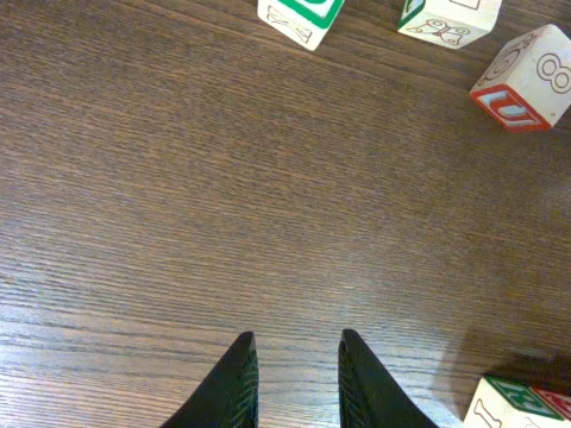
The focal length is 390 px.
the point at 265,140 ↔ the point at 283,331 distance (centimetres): 9.4
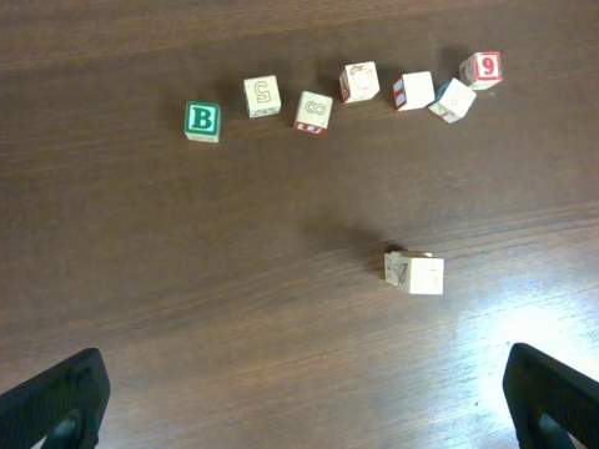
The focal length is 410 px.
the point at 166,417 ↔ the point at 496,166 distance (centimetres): 43.8
